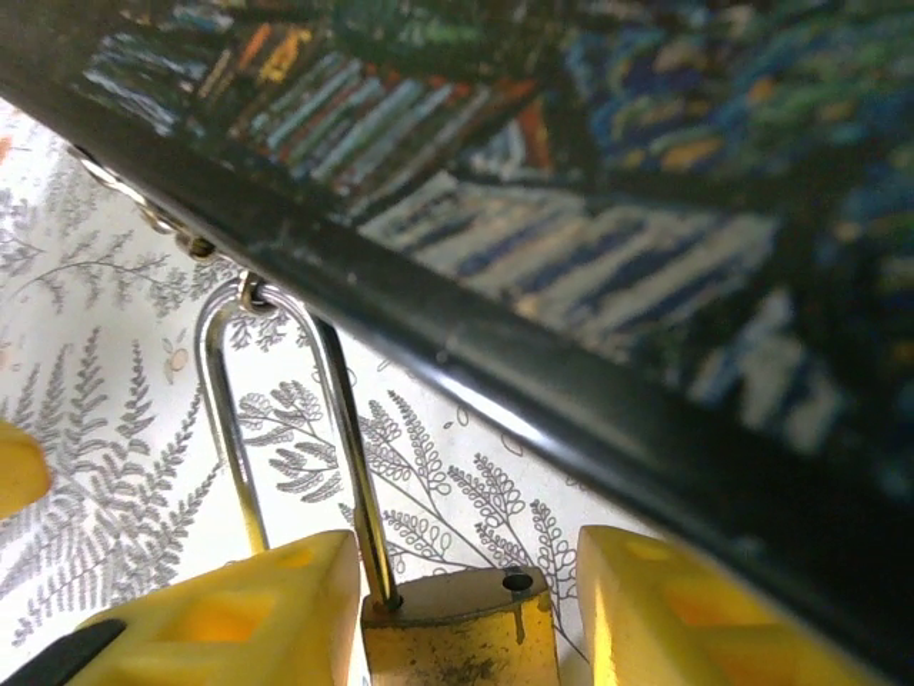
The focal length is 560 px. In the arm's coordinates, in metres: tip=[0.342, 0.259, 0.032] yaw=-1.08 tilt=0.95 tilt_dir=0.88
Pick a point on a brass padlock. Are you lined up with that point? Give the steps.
Brass padlock: at (471, 625)
Going straight down, the gripper lands at: (485, 556)
Offset right in the picture ≈ 0.004 m
Offset up in the picture ≈ -0.010 m
Picture right, in the arm's axes = (cos(yaw), sin(yaw)) = (cos(-1.08), sin(-1.08)) = (0.471, -0.882)
Picture up, in the arm's axes = (-sin(yaw), cos(yaw)) = (0.882, 0.471)
Move = offset right · picture right + offset up · picture up = 0.004 · (0.471, -0.882) + (-0.010) · (0.882, 0.471) = (-0.007, -0.008) m
New position = tip + move = (0.342, 0.259) + (-0.007, -0.008) = (0.335, 0.251) m
Length of the move = √((-0.007)² + (-0.008)²) = 0.011 m
Lined up (within 0.02 m)? 0.011 < 0.02, so yes
